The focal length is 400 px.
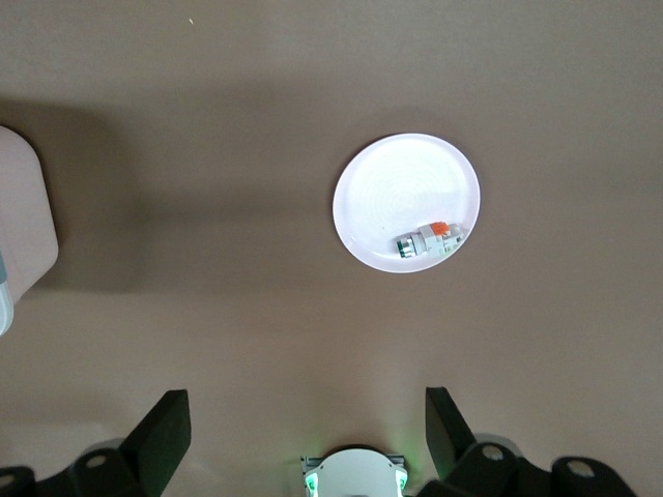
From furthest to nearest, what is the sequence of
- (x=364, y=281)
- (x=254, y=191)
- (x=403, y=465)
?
(x=403, y=465) > (x=364, y=281) > (x=254, y=191)

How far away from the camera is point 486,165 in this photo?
1.643 ft

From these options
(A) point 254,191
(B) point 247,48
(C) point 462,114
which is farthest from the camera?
(A) point 254,191

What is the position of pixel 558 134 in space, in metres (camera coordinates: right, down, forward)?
(0.274, -0.142, 0.485)

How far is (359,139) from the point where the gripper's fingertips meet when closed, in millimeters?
378

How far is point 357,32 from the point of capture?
1.428 feet

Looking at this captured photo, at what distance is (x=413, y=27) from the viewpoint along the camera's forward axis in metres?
0.43

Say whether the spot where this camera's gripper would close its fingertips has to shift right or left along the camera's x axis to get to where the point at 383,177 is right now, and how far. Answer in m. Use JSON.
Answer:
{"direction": "right", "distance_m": 0.073}

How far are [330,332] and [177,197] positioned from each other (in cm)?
29.1

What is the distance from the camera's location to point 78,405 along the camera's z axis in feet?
2.19

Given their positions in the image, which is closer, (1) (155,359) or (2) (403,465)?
(1) (155,359)

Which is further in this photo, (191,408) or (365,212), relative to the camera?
(191,408)

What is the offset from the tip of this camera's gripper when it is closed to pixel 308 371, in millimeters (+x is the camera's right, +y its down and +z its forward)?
(-30, 133, 475)

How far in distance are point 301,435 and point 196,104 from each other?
1.840 ft

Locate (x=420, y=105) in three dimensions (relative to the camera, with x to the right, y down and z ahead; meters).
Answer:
(0.101, -0.170, 0.469)

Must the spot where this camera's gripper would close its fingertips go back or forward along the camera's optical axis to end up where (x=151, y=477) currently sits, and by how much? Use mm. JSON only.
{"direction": "back", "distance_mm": 45}

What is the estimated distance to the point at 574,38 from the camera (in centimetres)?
44.0

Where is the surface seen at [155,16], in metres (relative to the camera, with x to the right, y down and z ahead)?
(-0.191, -0.252, 0.426)

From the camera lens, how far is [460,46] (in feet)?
1.45

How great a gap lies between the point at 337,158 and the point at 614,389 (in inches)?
23.95

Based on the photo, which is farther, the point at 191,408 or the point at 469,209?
the point at 191,408

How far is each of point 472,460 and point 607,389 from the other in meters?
0.73

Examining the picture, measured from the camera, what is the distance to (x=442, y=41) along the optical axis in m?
0.44

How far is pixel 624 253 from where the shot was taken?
55.6 centimetres

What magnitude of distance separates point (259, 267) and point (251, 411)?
278 millimetres

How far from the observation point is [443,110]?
47.2 centimetres

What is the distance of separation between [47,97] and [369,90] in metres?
0.37
